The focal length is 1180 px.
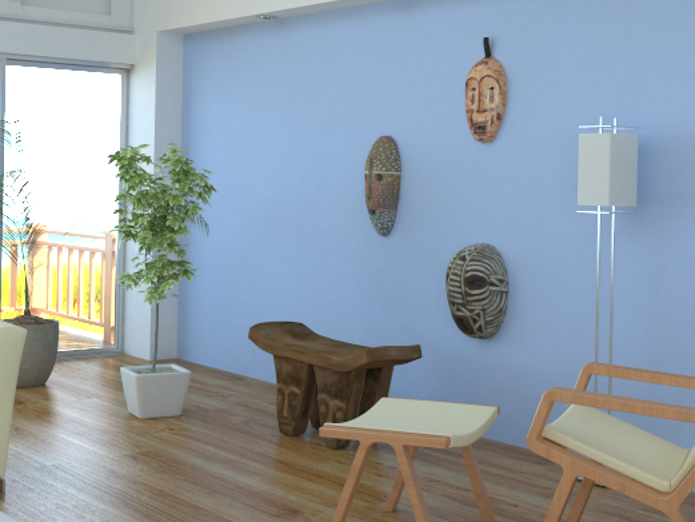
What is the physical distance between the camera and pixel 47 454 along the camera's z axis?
17.7 ft

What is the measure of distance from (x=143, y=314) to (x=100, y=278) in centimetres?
42

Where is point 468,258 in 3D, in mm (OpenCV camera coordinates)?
(579, -13, 5626)

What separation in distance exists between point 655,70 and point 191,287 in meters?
4.07

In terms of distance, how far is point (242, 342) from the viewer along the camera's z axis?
24.8 feet

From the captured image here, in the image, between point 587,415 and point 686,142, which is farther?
point 686,142

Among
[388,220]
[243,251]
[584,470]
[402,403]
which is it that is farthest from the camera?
[243,251]

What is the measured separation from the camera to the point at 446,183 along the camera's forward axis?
595 cm

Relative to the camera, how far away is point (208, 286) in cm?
787

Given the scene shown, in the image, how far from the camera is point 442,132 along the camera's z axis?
596cm

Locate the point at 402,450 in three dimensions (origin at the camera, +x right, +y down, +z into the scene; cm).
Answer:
(18, 60, 384)

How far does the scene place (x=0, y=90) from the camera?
305 inches

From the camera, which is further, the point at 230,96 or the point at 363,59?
the point at 230,96

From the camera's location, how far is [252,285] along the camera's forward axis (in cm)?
743

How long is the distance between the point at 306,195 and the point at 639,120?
8.24 ft

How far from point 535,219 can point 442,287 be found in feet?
2.45

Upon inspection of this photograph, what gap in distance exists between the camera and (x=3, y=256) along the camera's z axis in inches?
312

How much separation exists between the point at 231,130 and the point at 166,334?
4.98 ft

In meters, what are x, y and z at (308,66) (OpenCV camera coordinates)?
(-0.23, -1.14, 6.90)

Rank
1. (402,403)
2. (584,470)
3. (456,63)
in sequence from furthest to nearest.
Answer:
(456,63), (402,403), (584,470)

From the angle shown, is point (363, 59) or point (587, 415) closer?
point (587, 415)

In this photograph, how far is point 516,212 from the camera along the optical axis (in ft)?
18.2

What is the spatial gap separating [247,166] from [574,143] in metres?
2.76
